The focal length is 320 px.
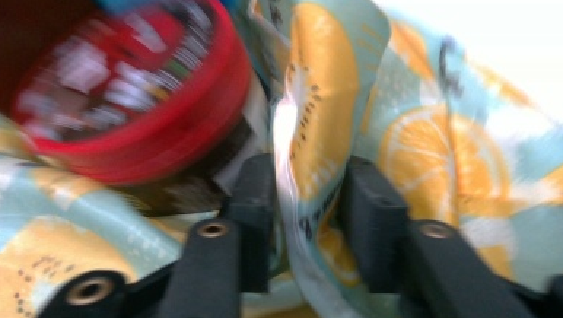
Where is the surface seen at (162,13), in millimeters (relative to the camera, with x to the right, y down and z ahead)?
(-36, -44, 96)

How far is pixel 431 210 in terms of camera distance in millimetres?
89

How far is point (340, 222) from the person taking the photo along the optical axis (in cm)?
8.6

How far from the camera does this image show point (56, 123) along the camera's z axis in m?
0.082

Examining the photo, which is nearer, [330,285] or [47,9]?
[330,285]

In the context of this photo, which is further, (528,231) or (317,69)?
(528,231)

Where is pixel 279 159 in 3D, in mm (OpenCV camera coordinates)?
(-1, 0, 81)

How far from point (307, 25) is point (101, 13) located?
0.274 ft

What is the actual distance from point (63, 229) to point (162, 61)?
0.058 metres

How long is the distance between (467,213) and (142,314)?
9.0 cm

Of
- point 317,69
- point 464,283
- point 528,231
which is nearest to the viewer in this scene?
point 464,283

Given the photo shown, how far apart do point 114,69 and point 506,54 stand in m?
0.169

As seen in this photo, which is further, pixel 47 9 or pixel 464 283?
pixel 47 9

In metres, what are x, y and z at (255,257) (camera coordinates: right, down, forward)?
(-0.006, 0.022, 0.070)

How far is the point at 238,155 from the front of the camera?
0.084 metres

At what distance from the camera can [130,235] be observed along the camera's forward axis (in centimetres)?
8.6

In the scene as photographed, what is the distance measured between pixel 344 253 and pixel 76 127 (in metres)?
0.076

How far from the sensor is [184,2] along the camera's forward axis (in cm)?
9.7

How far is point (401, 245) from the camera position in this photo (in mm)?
67

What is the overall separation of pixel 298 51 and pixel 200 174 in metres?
0.045

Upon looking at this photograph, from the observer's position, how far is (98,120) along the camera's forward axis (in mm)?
79

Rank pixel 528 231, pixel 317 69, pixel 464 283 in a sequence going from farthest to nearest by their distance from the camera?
1. pixel 528 231
2. pixel 317 69
3. pixel 464 283

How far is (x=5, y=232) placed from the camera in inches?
3.76
